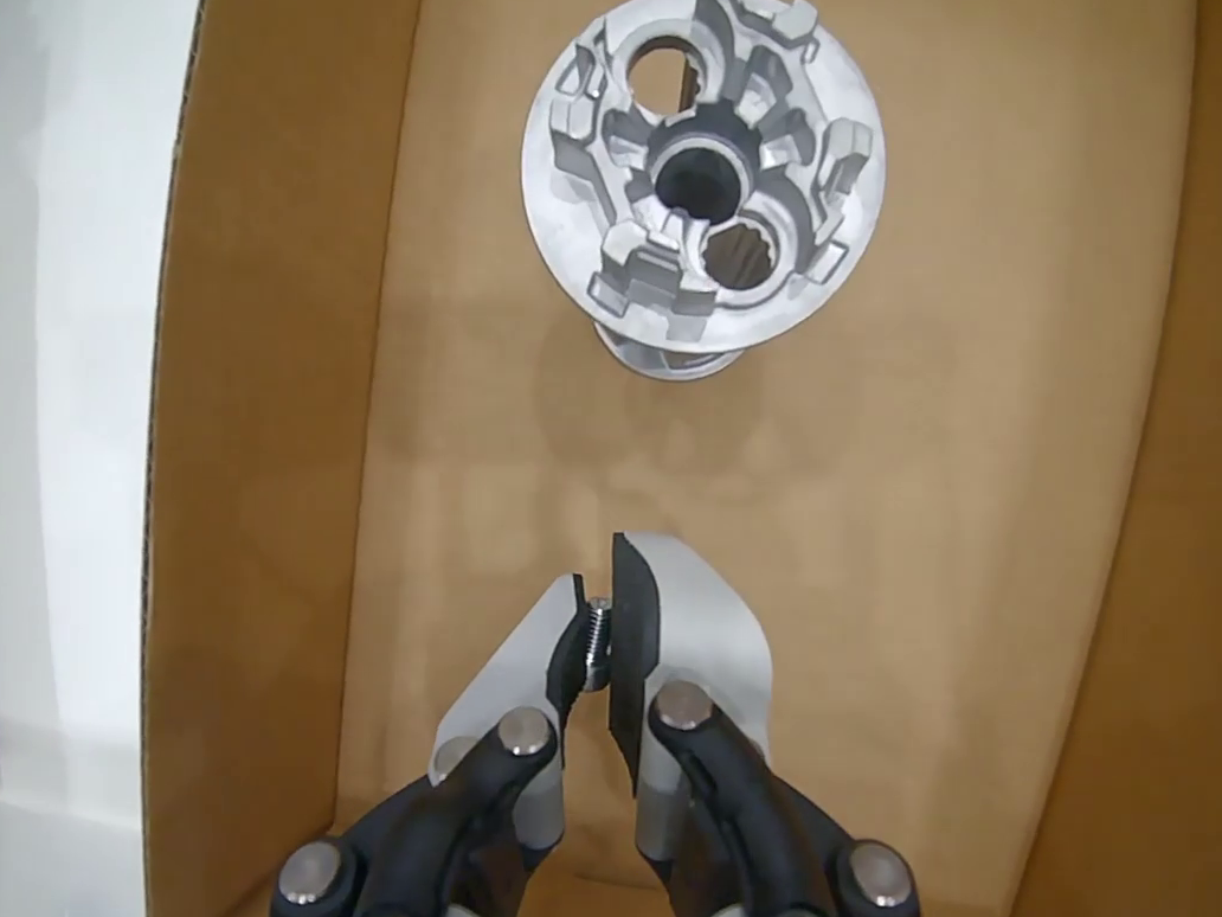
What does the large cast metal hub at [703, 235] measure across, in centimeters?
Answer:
6.0
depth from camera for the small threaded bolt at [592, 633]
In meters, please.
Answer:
0.118
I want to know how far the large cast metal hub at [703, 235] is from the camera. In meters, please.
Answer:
0.093
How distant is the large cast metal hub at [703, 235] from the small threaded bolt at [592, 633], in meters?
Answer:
0.077
